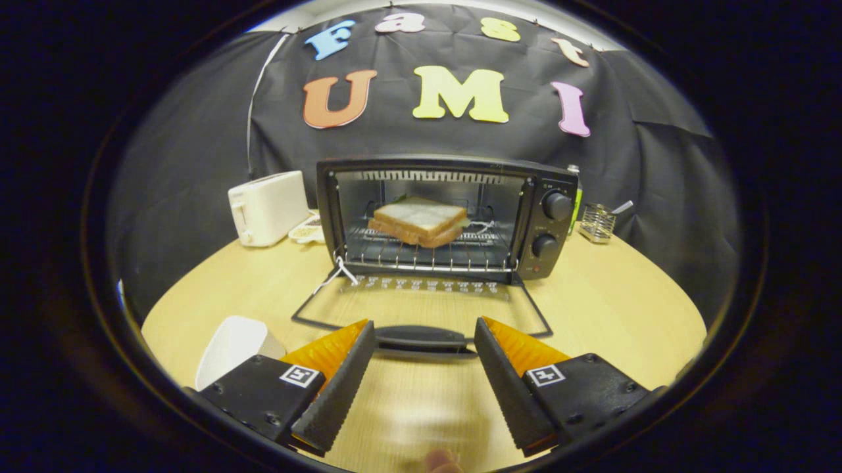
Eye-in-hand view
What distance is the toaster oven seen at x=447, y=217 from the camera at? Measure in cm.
27.7 centimetres from the camera.
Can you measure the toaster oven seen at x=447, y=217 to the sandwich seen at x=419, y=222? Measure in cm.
Just about 3.9 centimetres.
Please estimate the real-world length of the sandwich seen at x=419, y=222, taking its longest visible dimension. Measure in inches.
About 4.9 inches, I think.
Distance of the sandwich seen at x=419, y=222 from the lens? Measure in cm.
Estimated at 26.8 centimetres.
